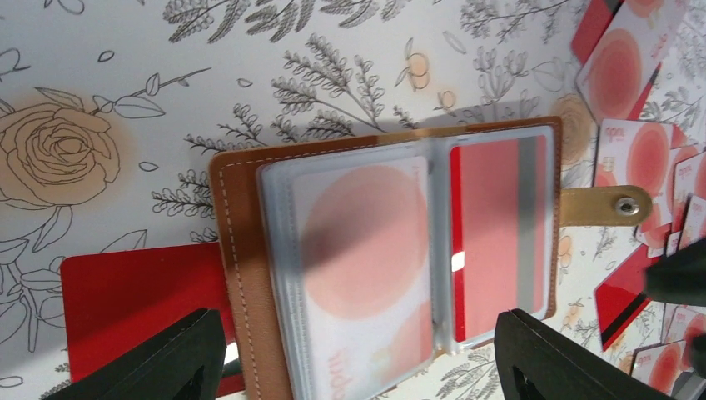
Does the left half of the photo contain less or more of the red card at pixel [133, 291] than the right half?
more
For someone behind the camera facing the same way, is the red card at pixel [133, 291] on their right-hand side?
no
